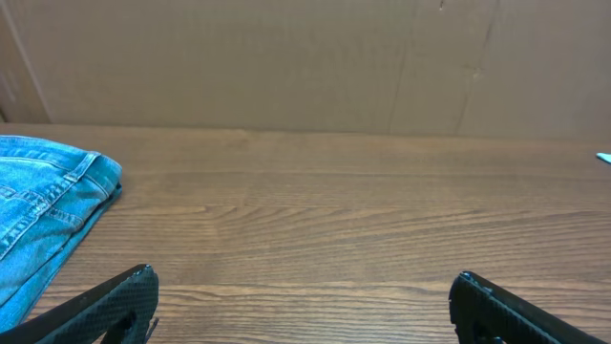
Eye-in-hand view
Query: remaining TCP advance to the waistband? (Unit: centimeters) Roughly is fine.
Result: 25
Query: Looking at the image, does the blue cloth seen at column 60, row 186 sit to the right of the end effector? Yes or no?
Result: No
Query: How far is the blue cloth seen at column 60, row 186 from me, looking through this camera? (Unit: centimeters) Roughly is fine.
Result: 32
Query: Does the end effector need a leftward or rightward shift to align with the waistband?
Result: left
